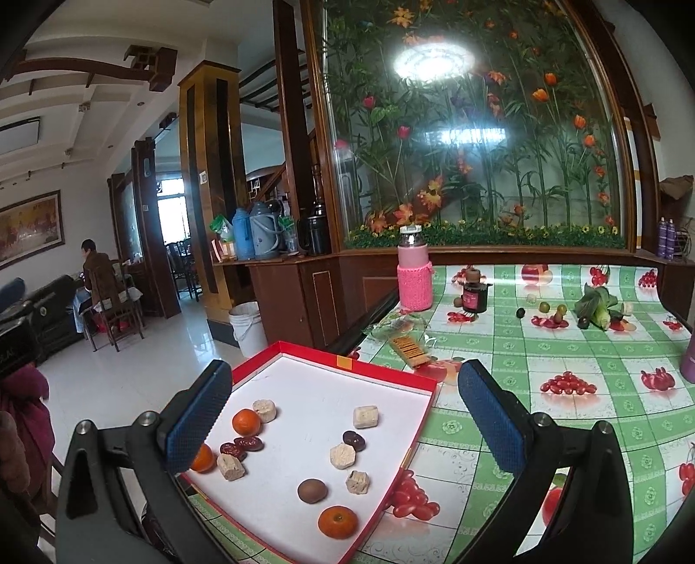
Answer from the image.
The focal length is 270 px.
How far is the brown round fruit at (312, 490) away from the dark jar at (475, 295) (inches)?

About 18.9 inches.

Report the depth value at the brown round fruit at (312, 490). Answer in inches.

About 7.1 inches.

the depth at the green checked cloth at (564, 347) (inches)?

About 13.0 inches.

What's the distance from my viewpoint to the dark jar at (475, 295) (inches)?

About 20.3 inches.

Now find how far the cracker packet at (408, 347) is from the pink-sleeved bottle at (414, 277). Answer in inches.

About 7.3 inches.

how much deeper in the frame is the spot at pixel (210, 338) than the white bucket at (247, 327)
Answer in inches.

About 17.9 inches.

